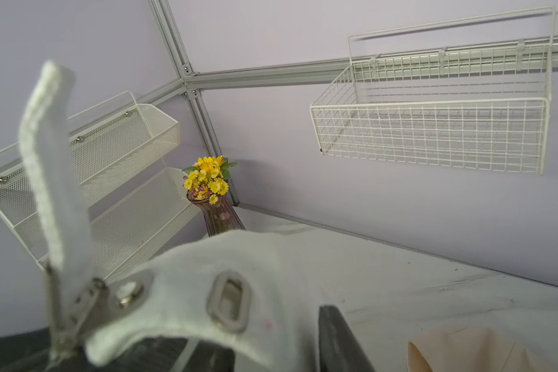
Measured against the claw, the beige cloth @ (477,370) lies right.
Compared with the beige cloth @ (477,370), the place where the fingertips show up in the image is higher.
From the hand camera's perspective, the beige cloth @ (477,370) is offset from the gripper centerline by 31.4 cm down.
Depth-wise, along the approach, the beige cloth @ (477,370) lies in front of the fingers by 16.6 cm.
